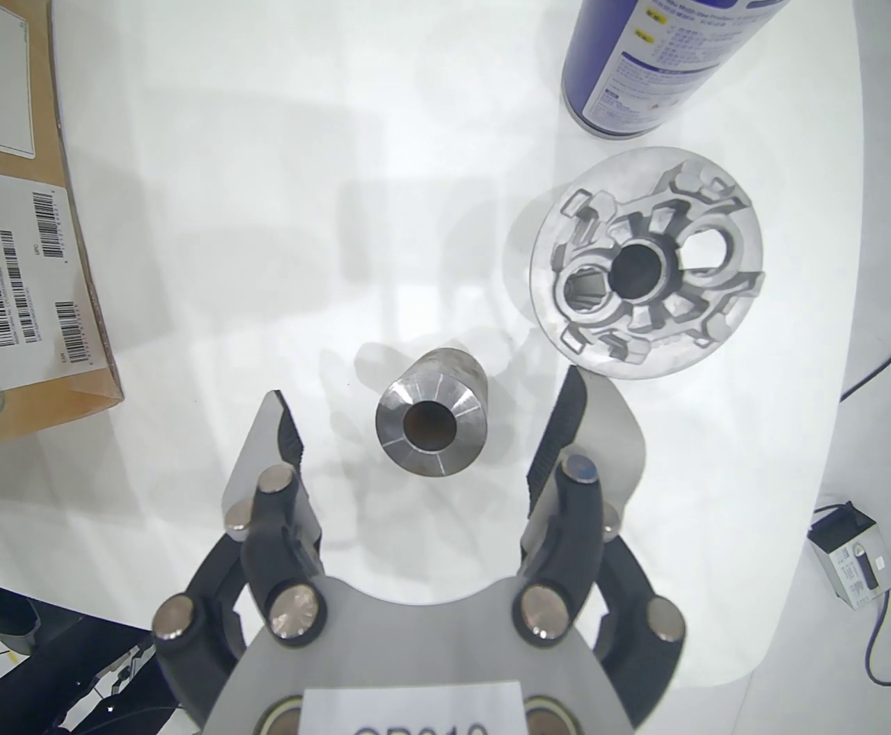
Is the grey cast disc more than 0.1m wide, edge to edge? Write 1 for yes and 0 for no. 0
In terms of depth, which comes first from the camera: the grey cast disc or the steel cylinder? The grey cast disc is closer to the camera.
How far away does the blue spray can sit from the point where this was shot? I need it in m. I'd say 0.078m.
